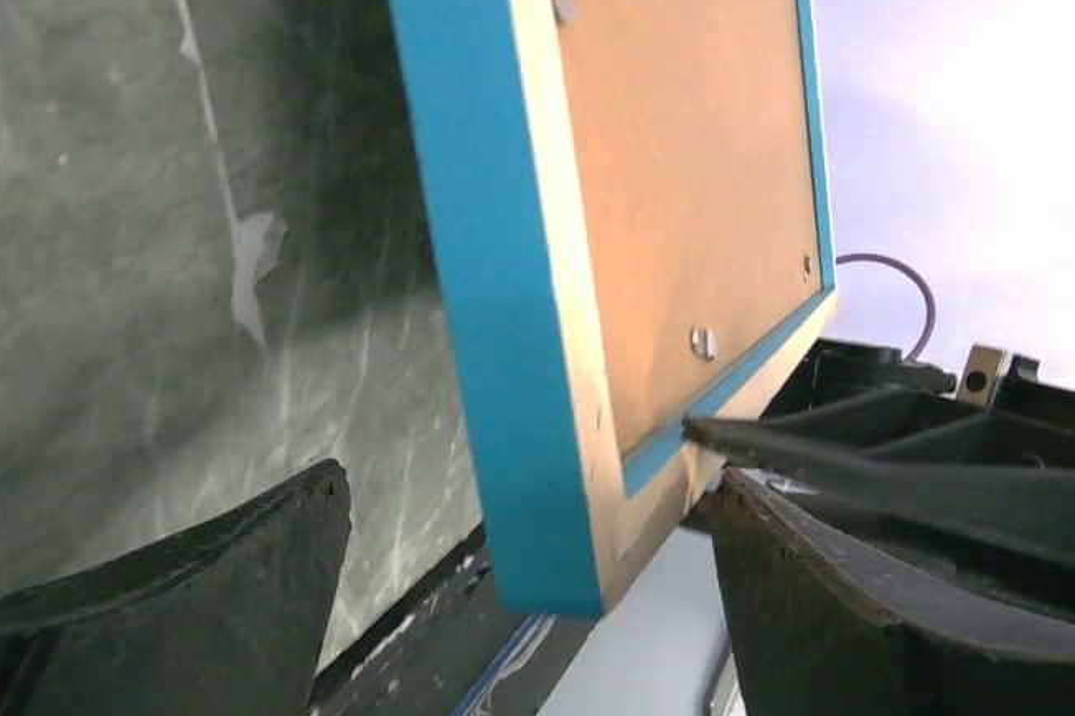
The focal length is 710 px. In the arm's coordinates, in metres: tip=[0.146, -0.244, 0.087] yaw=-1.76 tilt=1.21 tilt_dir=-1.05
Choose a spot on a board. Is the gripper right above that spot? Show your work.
Board: at (625, 190)
Going straight down, the gripper lands at: (268, 429)
Offset right in the picture: about 0.036 m
Offset up in the picture: about 0.060 m
Picture right, in the arm's axes = (cos(yaw), sin(yaw)) = (cos(-1.76), sin(-1.76)) = (-0.188, -0.982)
Picture up, in the arm's axes = (-sin(yaw), cos(yaw)) = (0.982, -0.188)
Move = offset right * picture right + offset up * picture up = 0.036 * (-0.188, -0.982) + 0.060 * (0.982, -0.188) = (0.052, -0.047) m
Goal = tip + move = (0.146, -0.244) + (0.052, -0.047) = (0.198, -0.291) m
Distance to move = sqrt(0.052^2 + (-0.047)^2) = 0.070 m
Lined up (within 0.02 m)? 0.070 >= 0.02, so no
